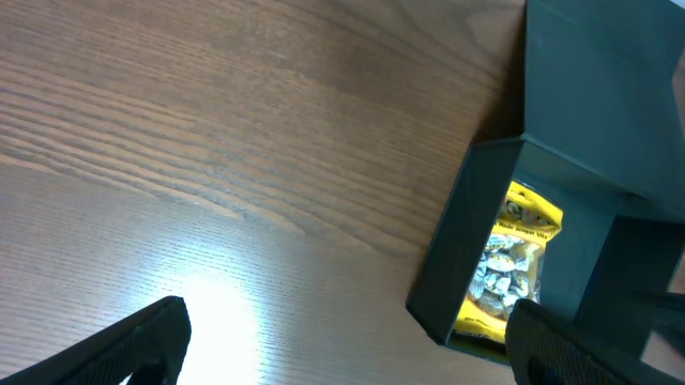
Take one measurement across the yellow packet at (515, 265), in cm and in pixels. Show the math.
Physical size ≈ 15.6 cm
Opposite edges: (487, 337), (542, 197)
Size in pixels = √((542 − 487)² + (337 − 197)²) = 150 px
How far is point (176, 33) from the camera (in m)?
0.30
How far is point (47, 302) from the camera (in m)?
0.30
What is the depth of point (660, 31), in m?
0.39
